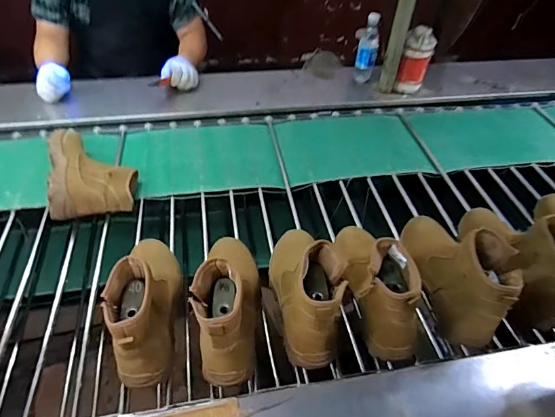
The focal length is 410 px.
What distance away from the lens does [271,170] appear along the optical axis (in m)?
1.054

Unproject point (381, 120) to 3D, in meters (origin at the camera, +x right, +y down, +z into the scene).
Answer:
(0.315, -0.266, 1.245)

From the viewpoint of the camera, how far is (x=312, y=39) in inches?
99.48

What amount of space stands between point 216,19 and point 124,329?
6.945 feet

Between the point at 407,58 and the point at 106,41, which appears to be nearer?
the point at 407,58

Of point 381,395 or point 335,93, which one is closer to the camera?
point 381,395

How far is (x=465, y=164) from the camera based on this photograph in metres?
1.109

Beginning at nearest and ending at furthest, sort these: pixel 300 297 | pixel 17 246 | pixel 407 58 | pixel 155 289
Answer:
pixel 300 297, pixel 155 289, pixel 17 246, pixel 407 58

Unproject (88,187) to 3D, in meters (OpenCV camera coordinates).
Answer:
(-0.405, -0.044, 0.882)

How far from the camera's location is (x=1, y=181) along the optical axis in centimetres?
98.8

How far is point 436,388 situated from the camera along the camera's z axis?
0.636 m

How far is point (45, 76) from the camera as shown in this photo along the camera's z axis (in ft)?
3.707

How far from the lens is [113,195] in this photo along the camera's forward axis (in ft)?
2.956

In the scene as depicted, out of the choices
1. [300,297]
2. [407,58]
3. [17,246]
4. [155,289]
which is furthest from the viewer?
[407,58]

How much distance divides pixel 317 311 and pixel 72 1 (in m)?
1.298

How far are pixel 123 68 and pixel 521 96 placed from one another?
53.73 inches

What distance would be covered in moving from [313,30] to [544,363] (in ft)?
7.401

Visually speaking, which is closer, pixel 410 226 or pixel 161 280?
pixel 161 280

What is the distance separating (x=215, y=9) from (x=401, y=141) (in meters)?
1.568

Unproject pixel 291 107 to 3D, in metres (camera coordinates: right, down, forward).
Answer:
(0.043, -0.309, 1.261)

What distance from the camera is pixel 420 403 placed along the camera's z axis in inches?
24.22

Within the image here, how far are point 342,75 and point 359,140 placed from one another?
28.8 cm

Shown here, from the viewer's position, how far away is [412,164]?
3.611 ft
